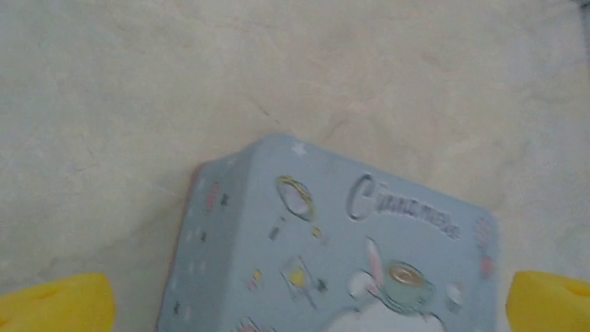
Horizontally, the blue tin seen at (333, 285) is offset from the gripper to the right.
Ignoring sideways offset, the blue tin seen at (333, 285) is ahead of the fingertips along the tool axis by 2.1 inches.
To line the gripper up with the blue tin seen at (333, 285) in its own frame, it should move 0.4 inches right and 2.0 inches down.
